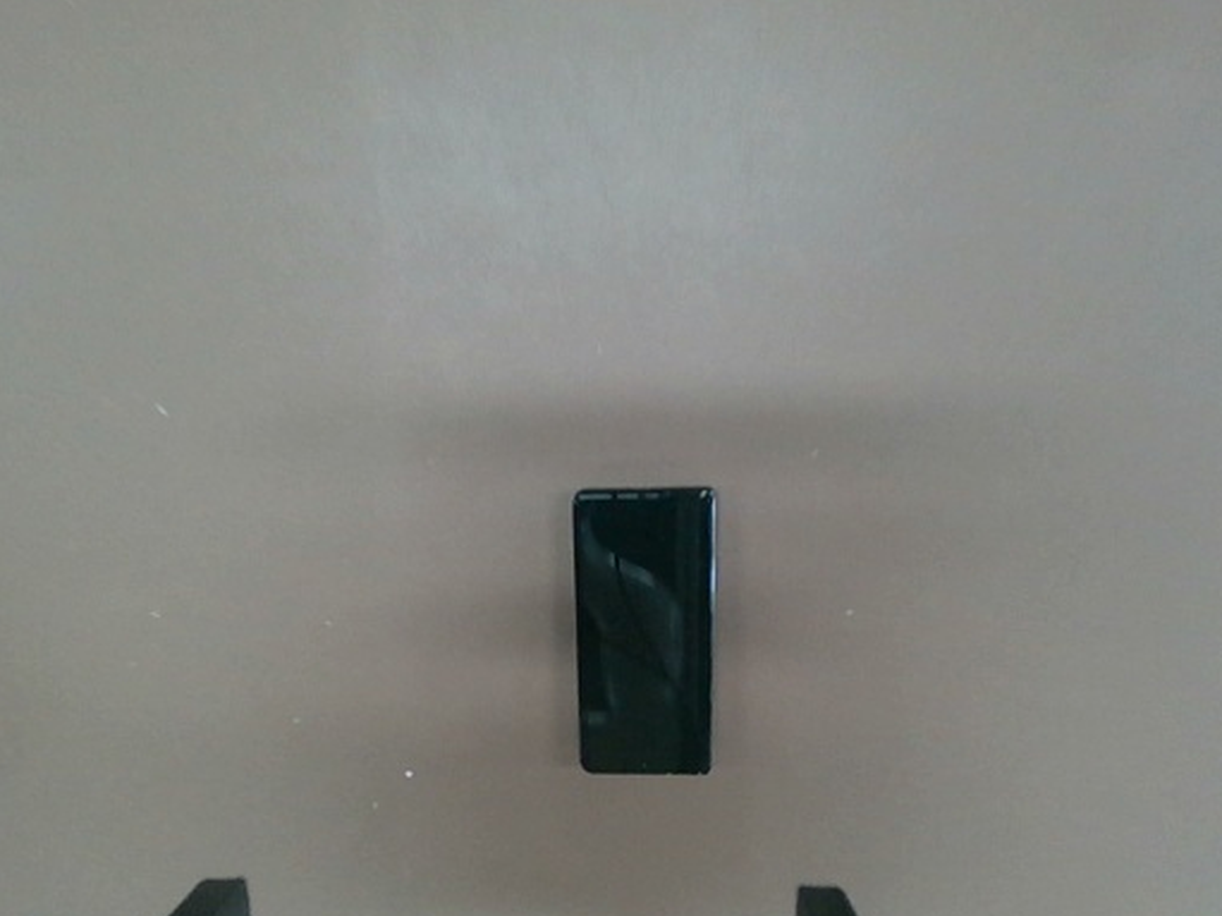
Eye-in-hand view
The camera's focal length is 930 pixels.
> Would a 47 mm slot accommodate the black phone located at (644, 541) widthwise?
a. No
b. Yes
a.
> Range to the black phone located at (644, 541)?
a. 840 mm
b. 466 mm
b.
